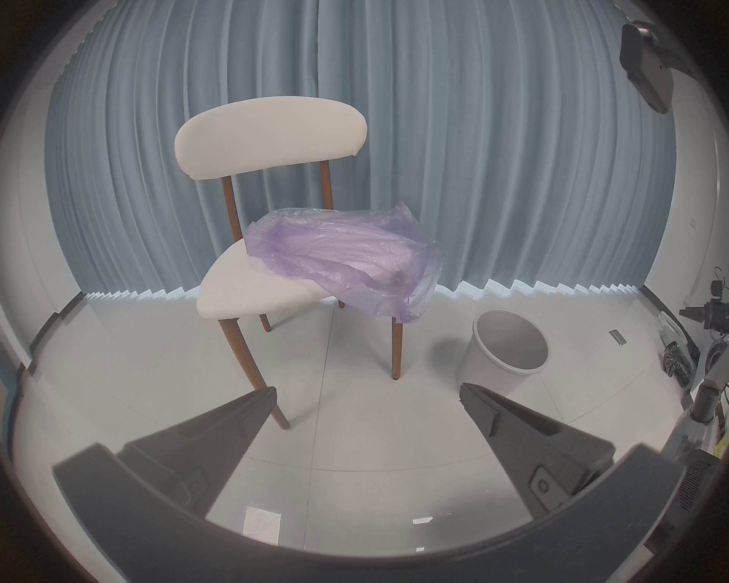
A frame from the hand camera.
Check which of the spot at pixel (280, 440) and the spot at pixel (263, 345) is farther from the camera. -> The spot at pixel (263, 345).
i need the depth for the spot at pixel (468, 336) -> 734mm.
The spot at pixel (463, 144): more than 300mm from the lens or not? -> Yes.
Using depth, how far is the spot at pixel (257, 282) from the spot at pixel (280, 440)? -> 465mm.
